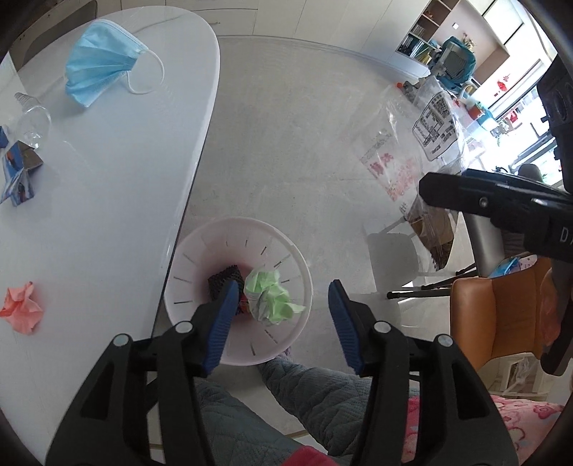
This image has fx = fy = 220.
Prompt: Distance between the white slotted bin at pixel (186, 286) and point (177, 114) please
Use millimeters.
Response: 345

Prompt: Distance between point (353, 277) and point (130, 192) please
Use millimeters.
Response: 986

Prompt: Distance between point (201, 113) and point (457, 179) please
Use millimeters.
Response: 200

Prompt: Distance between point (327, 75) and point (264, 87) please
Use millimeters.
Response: 619

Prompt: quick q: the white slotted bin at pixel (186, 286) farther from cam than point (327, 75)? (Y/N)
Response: N.

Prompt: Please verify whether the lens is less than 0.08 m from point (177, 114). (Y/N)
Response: N.

